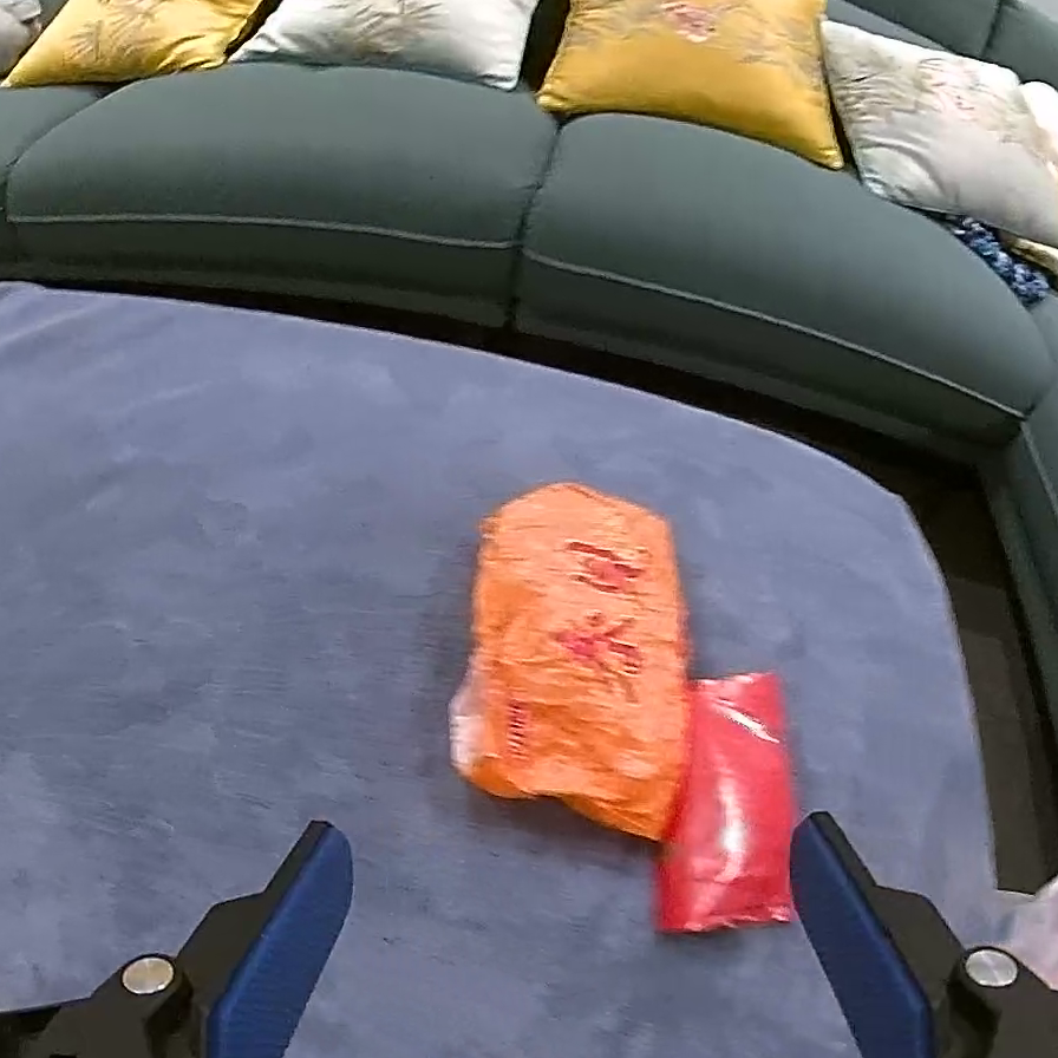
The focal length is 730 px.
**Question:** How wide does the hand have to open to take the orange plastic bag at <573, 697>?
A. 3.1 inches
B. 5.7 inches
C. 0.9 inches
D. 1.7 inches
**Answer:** A.

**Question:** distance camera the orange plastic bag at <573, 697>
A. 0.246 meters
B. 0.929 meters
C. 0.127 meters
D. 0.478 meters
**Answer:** A.

